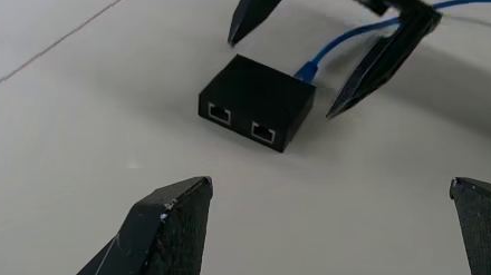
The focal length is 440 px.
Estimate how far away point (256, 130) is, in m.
0.25
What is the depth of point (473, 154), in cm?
27.6
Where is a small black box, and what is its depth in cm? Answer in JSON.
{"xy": [251, 98], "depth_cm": 25.7}
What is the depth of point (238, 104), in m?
0.25
